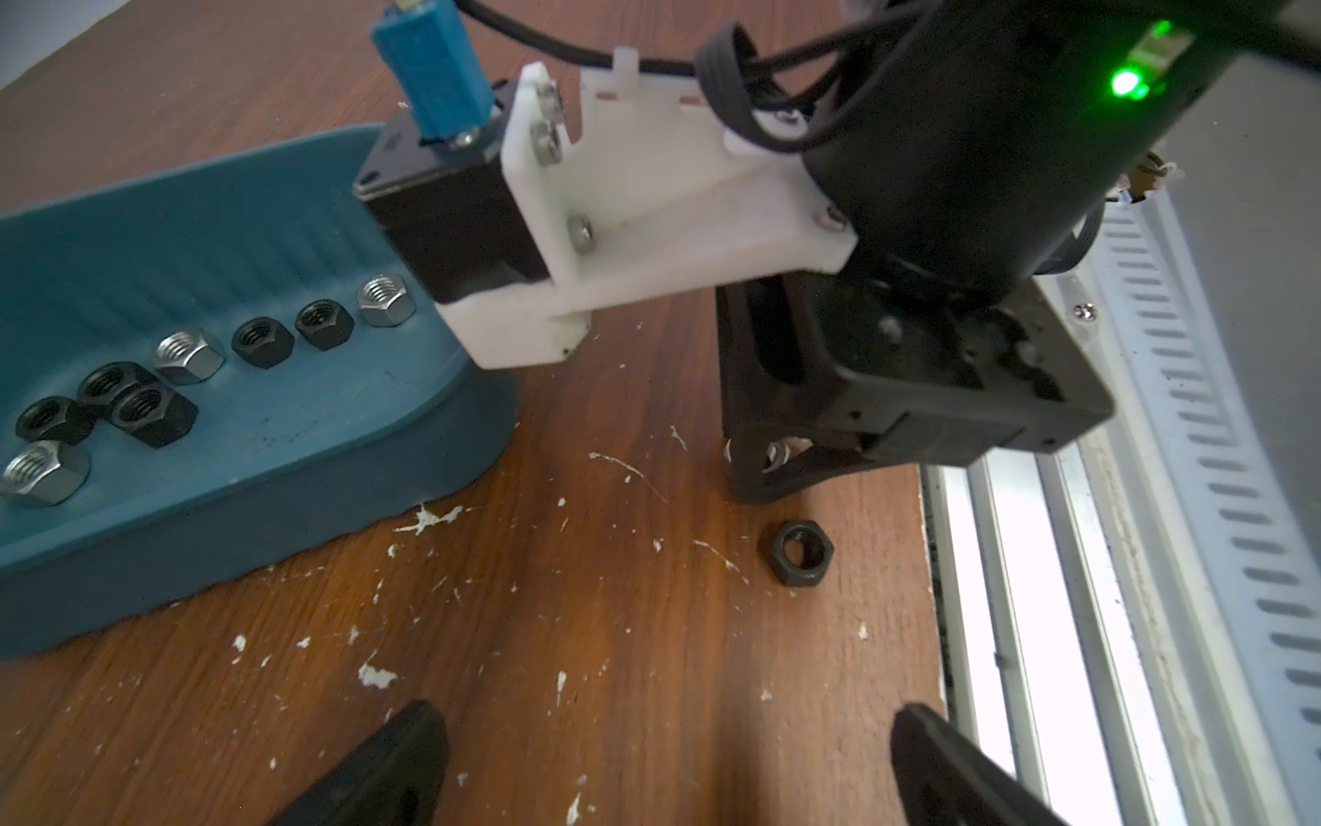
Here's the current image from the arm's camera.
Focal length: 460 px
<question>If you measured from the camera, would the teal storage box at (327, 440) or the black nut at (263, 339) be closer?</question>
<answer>the teal storage box</answer>
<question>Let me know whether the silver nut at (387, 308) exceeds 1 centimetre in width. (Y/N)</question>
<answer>Y</answer>
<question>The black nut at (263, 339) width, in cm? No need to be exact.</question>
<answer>~3 centimetres</answer>
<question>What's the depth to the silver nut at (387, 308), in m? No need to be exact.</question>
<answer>~0.23 metres</answer>
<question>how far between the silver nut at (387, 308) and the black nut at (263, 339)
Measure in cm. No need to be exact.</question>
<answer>~6 centimetres</answer>
